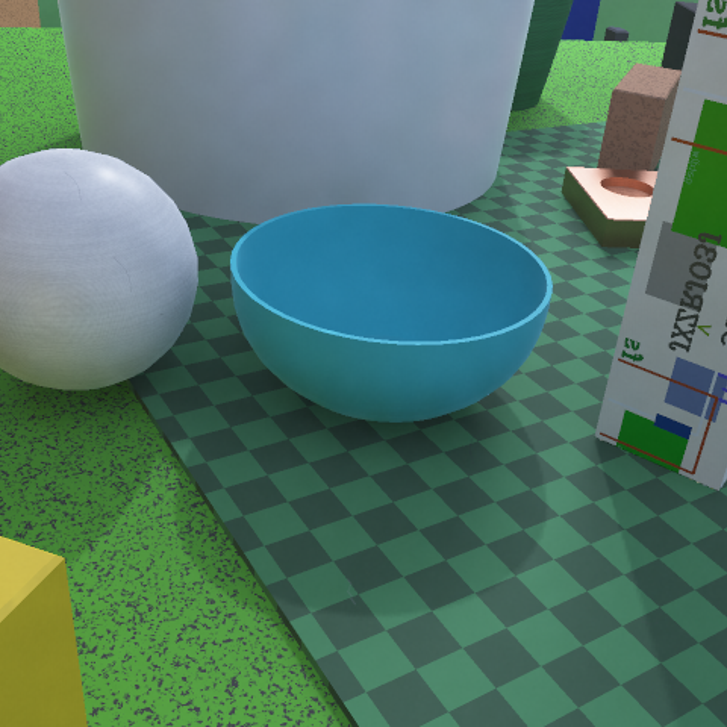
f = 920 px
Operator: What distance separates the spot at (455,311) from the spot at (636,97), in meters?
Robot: 0.204
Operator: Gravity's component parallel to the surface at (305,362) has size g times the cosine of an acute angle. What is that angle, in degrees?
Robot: 11
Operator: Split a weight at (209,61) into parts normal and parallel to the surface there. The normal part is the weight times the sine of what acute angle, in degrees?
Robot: 4
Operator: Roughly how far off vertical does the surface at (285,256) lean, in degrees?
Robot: 13
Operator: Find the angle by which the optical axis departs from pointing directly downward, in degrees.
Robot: 59
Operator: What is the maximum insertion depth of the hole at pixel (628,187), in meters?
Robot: 0.004
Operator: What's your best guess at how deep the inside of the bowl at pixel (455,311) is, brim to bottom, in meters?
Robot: 0.037
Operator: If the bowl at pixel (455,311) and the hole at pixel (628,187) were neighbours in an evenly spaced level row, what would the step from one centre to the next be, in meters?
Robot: 0.198
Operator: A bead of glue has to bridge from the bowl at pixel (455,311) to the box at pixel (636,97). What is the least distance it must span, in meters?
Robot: 0.189
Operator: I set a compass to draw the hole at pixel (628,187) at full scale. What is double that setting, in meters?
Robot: 0.026
